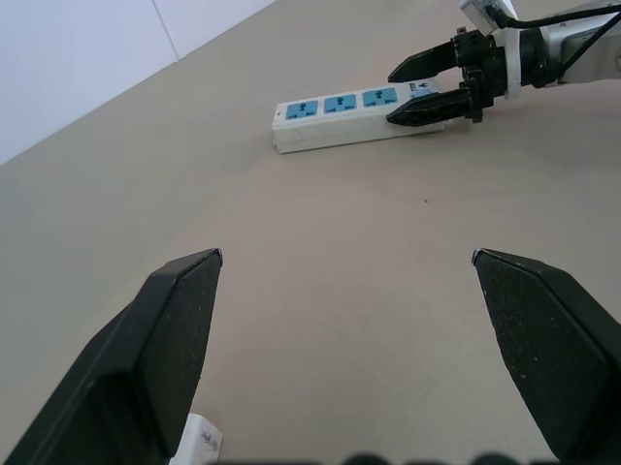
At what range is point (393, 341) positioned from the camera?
0.796 ft

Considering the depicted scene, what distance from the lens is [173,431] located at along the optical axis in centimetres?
6.9

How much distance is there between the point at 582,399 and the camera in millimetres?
63

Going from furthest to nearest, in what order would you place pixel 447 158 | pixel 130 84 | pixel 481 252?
pixel 130 84 > pixel 447 158 > pixel 481 252

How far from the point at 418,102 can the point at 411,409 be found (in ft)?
0.90

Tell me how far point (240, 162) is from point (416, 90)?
0.664 ft

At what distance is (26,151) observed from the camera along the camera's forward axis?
1.923ft

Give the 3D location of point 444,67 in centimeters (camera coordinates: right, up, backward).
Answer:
(13.8, 17.1, -38.6)

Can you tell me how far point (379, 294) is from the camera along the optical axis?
0.27 metres

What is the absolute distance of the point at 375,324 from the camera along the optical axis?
254mm

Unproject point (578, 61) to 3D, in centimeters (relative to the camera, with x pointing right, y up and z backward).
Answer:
(23.1, 14.9, -32.2)

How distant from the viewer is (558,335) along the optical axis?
0.225 ft

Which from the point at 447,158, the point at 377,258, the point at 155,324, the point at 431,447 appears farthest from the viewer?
the point at 447,158

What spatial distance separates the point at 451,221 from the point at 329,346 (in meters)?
0.14

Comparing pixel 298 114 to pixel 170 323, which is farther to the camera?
pixel 298 114

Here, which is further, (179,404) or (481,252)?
(481,252)

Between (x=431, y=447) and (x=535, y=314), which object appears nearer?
(x=535, y=314)

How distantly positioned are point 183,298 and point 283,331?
196 millimetres

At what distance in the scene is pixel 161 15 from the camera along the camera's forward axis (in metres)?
0.69

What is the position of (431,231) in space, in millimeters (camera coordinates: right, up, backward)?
(96, 3, -302)

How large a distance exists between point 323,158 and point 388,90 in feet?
0.32

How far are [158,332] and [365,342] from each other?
7.83 inches

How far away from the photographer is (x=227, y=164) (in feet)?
1.41
